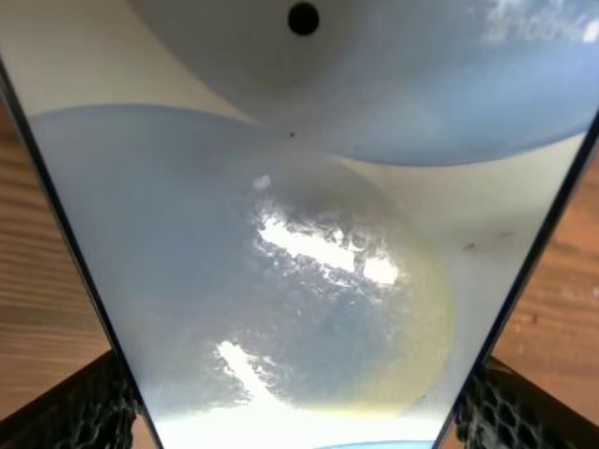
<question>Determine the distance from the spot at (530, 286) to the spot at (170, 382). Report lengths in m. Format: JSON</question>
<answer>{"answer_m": 0.110}</answer>
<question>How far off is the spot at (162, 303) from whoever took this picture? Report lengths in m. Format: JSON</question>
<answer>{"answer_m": 0.072}</answer>
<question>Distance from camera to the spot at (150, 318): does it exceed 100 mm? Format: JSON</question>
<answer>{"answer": false}</answer>
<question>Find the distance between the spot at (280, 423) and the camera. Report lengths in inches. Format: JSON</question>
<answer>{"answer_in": 3.6}</answer>
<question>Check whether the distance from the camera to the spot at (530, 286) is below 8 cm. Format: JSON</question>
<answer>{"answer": false}</answer>
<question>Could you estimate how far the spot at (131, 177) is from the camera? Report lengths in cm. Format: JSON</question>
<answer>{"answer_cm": 5.9}</answer>
